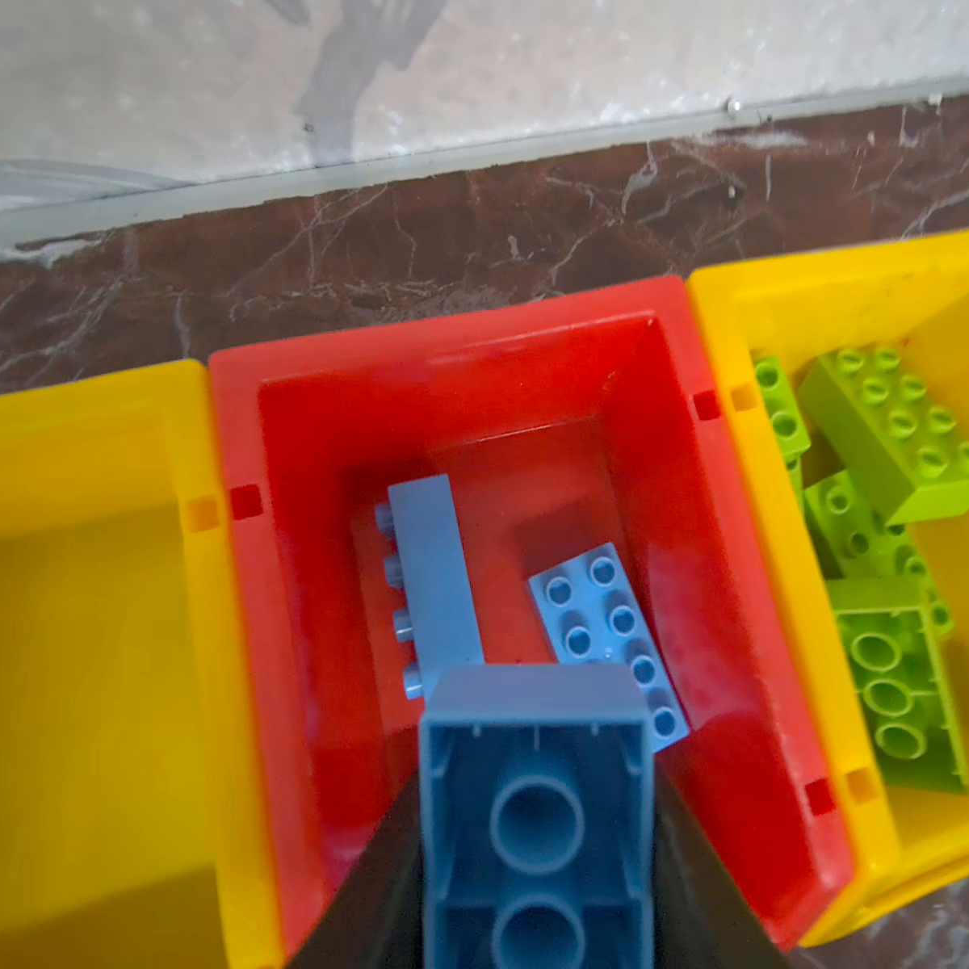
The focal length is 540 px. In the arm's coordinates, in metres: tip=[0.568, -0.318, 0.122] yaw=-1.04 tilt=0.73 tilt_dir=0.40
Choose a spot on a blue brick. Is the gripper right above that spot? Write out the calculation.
Blue brick: at (537, 848)
Where the gripper would land: (537, 788)
Gap right in the image ≈ -0.002 m
Gap up in the image ≈ -0.002 m
Image right, in the arm's axes = (cos(yaw), sin(yaw)) = (cos(-1.04), sin(-1.04)) = (0.506, -0.862)
Image up, in the arm's axes = (-sin(yaw), cos(yaw)) = (0.862, 0.506)
Move = gap right * image right + gap up * image up = -0.002 * (0.506, -0.862) + (-0.002) * (0.862, 0.506) = (-0.003, 0.001) m
Goal = tip + move = (0.568, -0.318) + (-0.003, 0.001) = (0.565, -0.317) m
Length of the move = sqrt((-0.003)^2 + 0.001^2) = 0.003 m
Lined up (within 0.02 m)? 0.003 < 0.02, so yes
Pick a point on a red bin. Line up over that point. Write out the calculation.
Red bin: at (437, 335)
Where the gripper would land: (537, 788)
Gap right in the image ≈ -0.022 m
Gap up in the image ≈ 0.091 m
Image right, in the arm's axes = (cos(yaw), sin(yaw)) = (cos(-1.04), sin(-1.04)) = (0.506, -0.862)
Image up, in the arm's axes = (-sin(yaw), cos(yaw)) = (0.862, 0.506)
Move = gap right * image right + gap up * image up = -0.022 * (0.506, -0.862) + 0.091 * (0.862, 0.506) = (0.067, 0.065) m
Goal = tip + move = (0.568, -0.318) + (0.067, 0.065) = (0.635, -0.253) m
Length of the move = sqrt(0.067^2 + 0.065^2) = 0.093 m
Lined up to begin with (within 0.02 m)? 0.093 >= 0.02, so no
